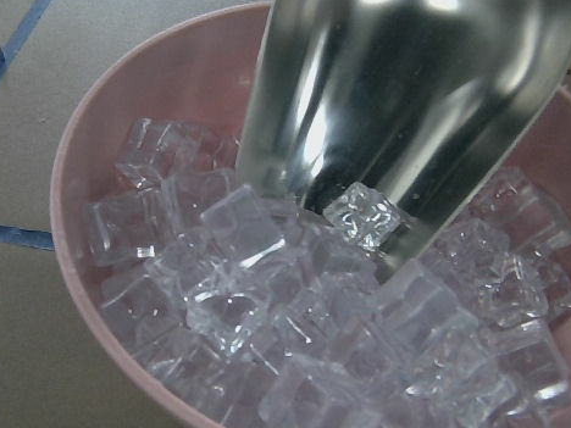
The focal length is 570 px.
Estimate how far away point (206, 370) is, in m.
0.174
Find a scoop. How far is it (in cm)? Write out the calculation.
Pixel: (416, 49)
Endpoints: (268, 27), (532, 120)
Size in the image = √((532 - 268)² + (120 - 27)²) = 280 px
Physical size ≈ 9.6 cm
Depth = focal length · physical size / size in the image = 570 · 9.6 / 280 = 19.5 cm
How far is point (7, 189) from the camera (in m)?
0.294
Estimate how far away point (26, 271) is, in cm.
26.6
